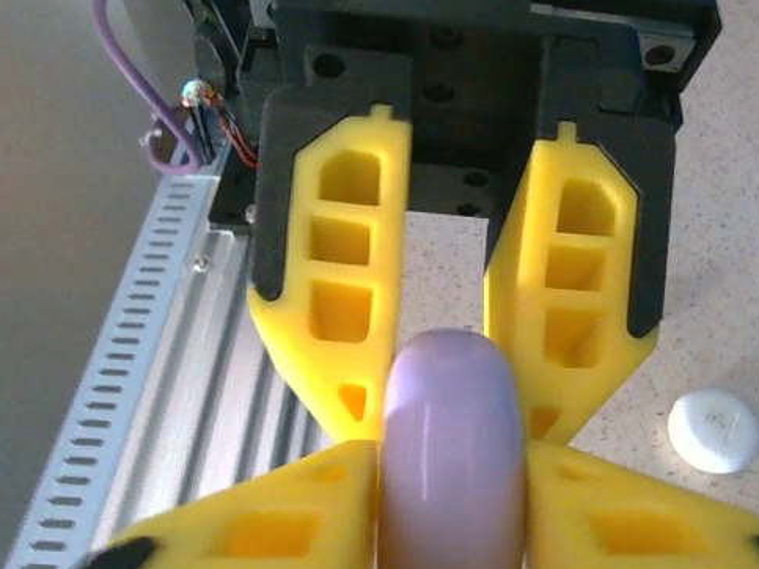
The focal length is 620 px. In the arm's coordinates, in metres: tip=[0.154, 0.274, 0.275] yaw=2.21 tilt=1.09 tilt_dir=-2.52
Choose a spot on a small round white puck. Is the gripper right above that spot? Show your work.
Small round white puck: pixel (712, 426)
Going straight down, the gripper lands at: (449, 472)
Error right in the picture ≈ 0.160 m
Error up in the picture ≈ 0.093 m
Picture right, in the arm's axes = (cos(yaw), sin(yaw)) = (cos(2.21), sin(2.21)) = (-0.597, 0.803)
Picture up, in the arm's axes = (-sin(yaw), cos(yaw)) = (-0.803, -0.597)
Move = error right × picture right + error up × picture up = 0.160 × (-0.597, 0.803) + 0.093 × (-0.803, -0.597) = (-0.170, 0.073) m
Target = tip + move = (0.154, 0.274) + (-0.170, 0.073) = (-0.016, 0.347) m
Distance to move = √((-0.170)² + 0.073²) = 0.185 m
Lined up (within 0.02 m)? 0.185 ≥ 0.02, so no
